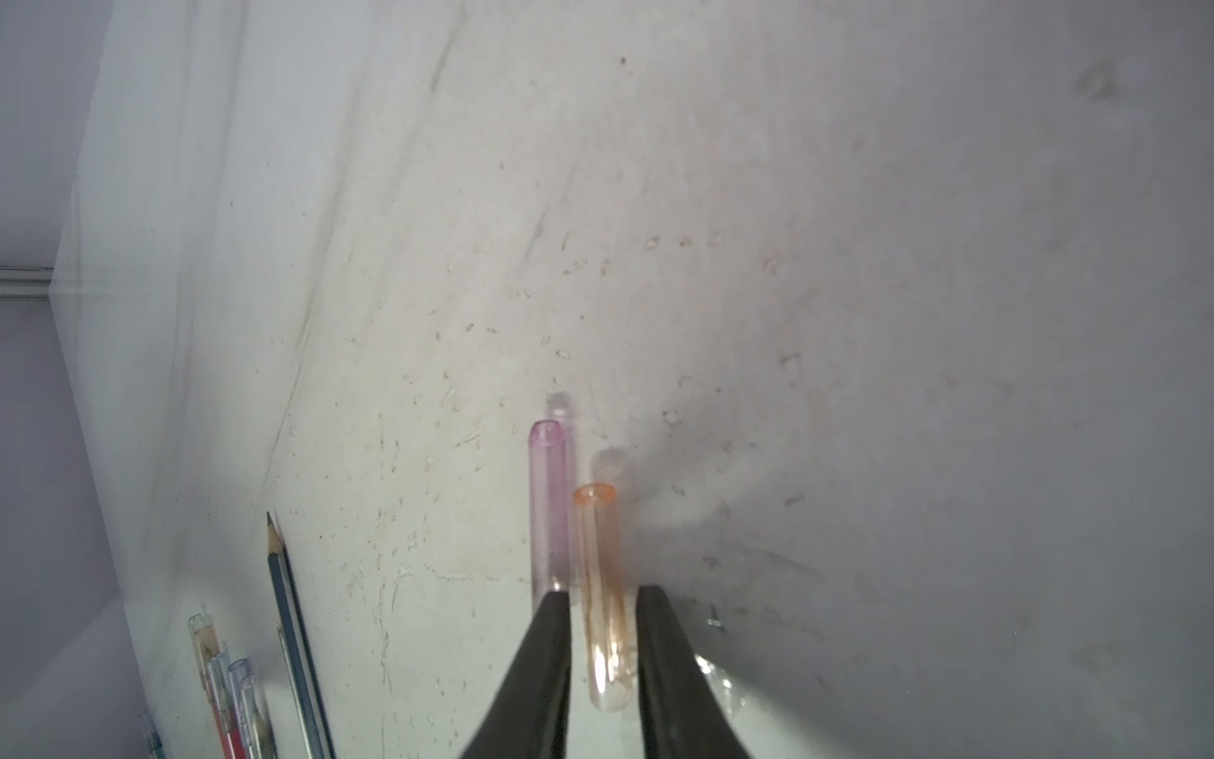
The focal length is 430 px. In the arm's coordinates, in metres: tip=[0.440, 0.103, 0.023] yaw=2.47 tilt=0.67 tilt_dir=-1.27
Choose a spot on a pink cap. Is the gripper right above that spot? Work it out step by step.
Pink cap: pixel (549, 500)
Where the gripper would land: (611, 603)
Gap right in the image ≈ -0.018 m
Gap up in the image ≈ 0.019 m
Image right, in the arm's axes = (cos(yaw), sin(yaw)) = (cos(2.47), sin(2.47)) = (-0.783, 0.622)
Image up, in the arm's axes = (-sin(yaw), cos(yaw)) = (-0.622, -0.783)
Move = gap right × image right + gap up × image up = -0.018 × (-0.783, 0.622) + 0.019 × (-0.622, -0.783) = (0.002, -0.026) m
New position = tip + move = (0.440, 0.103) + (0.002, -0.026) = (0.442, 0.077) m
Length of the move = √(0.002² + (-0.026)²) = 0.026 m
Lined up (within 0.02 m)? 0.026 ≥ 0.02, so no
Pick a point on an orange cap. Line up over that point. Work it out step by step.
Orange cap: pixel (598, 539)
Where the gripper would land: (611, 603)
Gap right in the image ≈ -0.004 m
Gap up in the image ≈ 0.013 m
Image right, in the arm's axes = (cos(yaw), sin(yaw)) = (cos(2.47), sin(2.47)) = (-0.783, 0.622)
Image up, in the arm's axes = (-sin(yaw), cos(yaw)) = (-0.622, -0.783)
Move = gap right × image right + gap up × image up = -0.004 × (-0.783, 0.622) + 0.013 × (-0.622, -0.783) = (-0.005, -0.013) m
New position = tip + move = (0.440, 0.103) + (-0.005, -0.013) = (0.435, 0.090) m
Length of the move = √((-0.005)² + (-0.013)²) = 0.014 m
Lined up before the move (within 0.02 m)? 0.014 < 0.02, so yes
